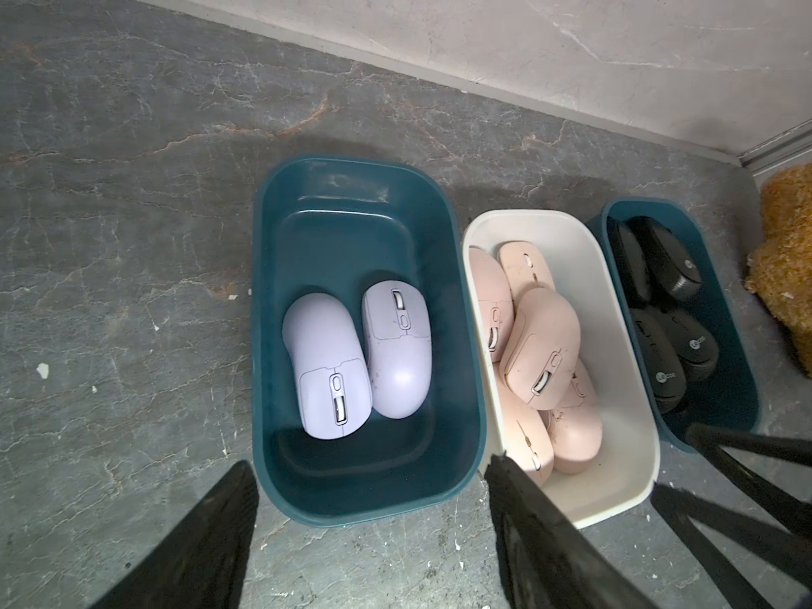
Q1. If this image were rotated 180 degrees, which side of the black mice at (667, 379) would the gripper be on, left or right?
(A) left
(B) right
A1. (B)

Q2. Between the black mouse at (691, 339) and the image centre, which has the larger pixel x-coordinate, the centre or the object?
(A) the centre
(B) the object
A2. (B)

Q3. Should the camera pan left to bring the black mouse to the centre of the shot?
(A) no
(B) yes
A3. (A)

